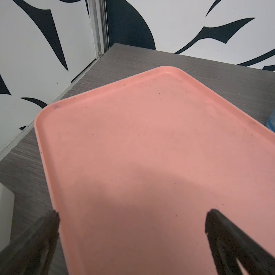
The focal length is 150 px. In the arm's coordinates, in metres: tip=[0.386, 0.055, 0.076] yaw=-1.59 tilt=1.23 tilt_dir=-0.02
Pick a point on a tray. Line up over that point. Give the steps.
Tray: pixel (143, 131)
Spot straight below the gripper: (128, 243)
Offset right in the image ≈ 0.022 m
Offset up in the image ≈ 0.125 m
Image right, in the arm's axes = (cos(yaw), sin(yaw)) = (cos(-1.59), sin(-1.59)) = (-0.019, -1.000)
Image up, in the arm's axes = (-sin(yaw), cos(yaw)) = (1.000, -0.019)
Move = offset right × image right + offset up × image up = 0.022 × (-0.019, -1.000) + 0.125 × (1.000, -0.019) = (0.125, -0.024) m
Target = tip + move = (0.386, 0.055) + (0.125, -0.024) = (0.511, 0.031) m
Distance to move = √(0.125² + (-0.024)²) = 0.127 m
Already lined up (within 0.02 m)? 0.127 ≥ 0.02, so no
